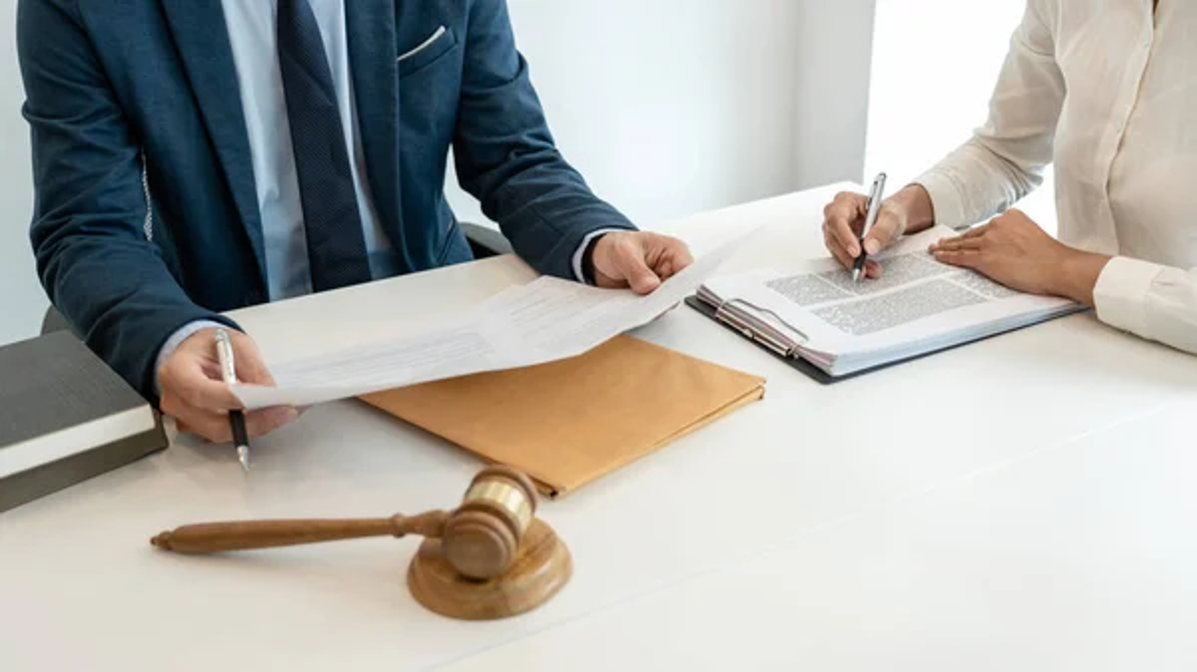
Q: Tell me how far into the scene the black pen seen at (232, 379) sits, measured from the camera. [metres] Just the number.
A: 1.29
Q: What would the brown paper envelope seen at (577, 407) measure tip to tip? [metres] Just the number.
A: 0.33
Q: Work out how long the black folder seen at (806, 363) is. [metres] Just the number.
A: 0.30
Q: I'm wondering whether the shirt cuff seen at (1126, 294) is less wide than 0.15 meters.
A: Yes
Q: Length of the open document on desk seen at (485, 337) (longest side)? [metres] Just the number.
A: 0.46
